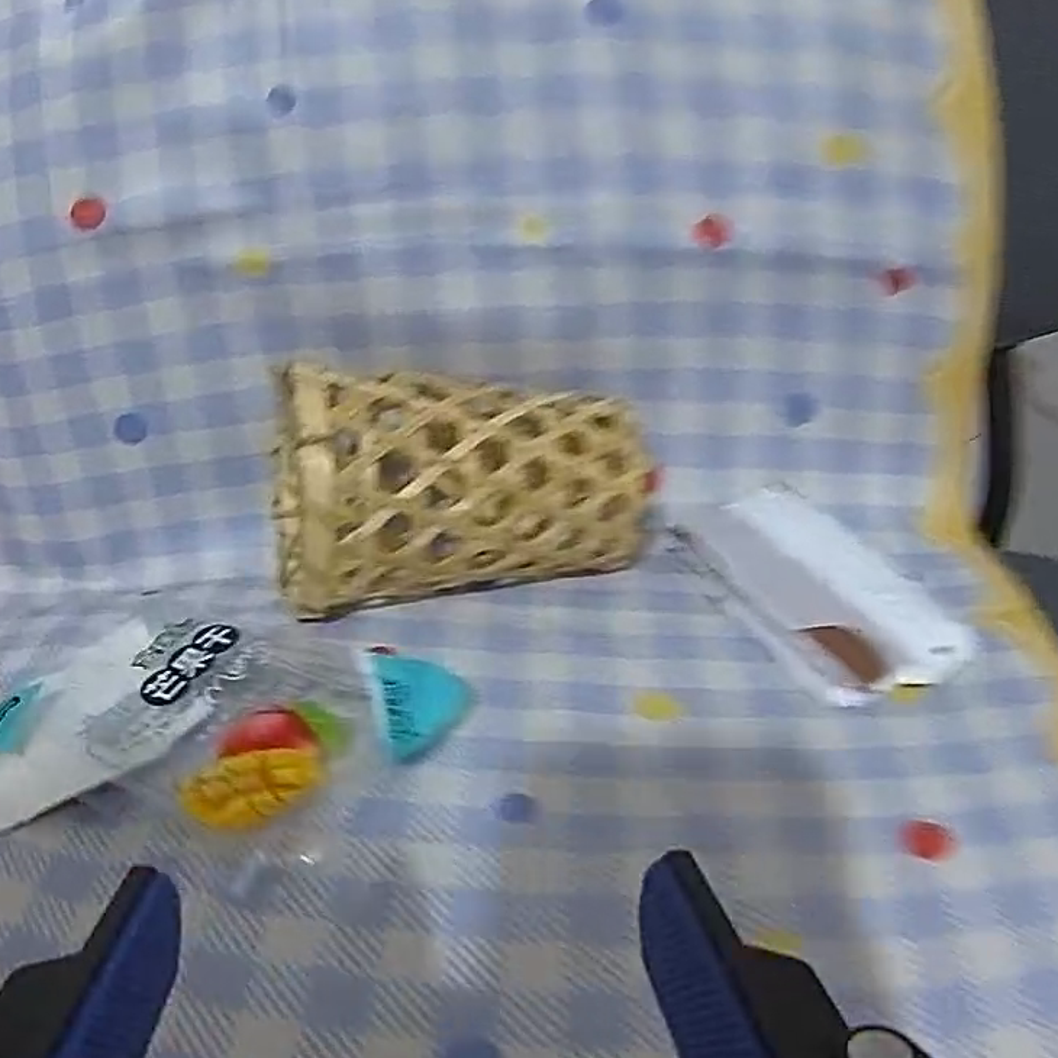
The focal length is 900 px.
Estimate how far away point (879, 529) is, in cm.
35.2
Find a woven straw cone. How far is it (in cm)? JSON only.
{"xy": [419, 484], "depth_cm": 29.5}
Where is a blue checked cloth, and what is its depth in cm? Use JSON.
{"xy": [426, 86], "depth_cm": 28.9}
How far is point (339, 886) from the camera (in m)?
0.231
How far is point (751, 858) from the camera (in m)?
0.227
